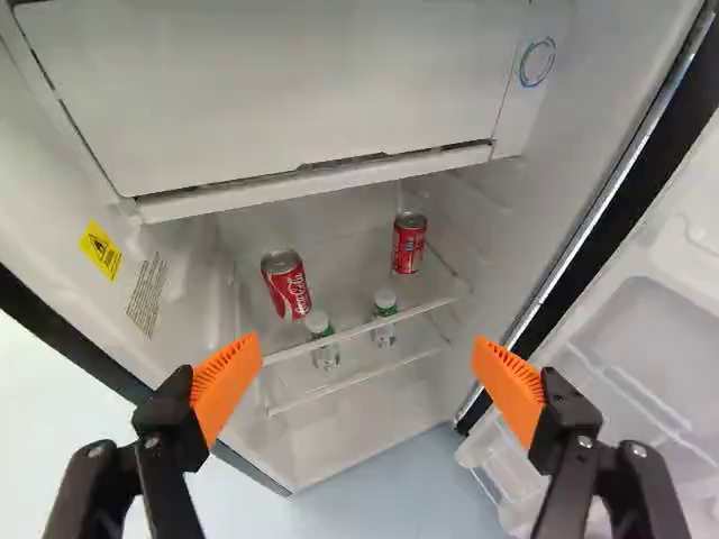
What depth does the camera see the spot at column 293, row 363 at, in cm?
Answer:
55.4 cm.
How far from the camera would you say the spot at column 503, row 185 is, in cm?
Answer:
34.7 cm.
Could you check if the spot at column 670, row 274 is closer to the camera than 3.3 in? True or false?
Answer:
False.
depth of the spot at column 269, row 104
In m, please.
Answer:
0.185 m.
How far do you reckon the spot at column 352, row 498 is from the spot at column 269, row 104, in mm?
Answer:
720 mm.
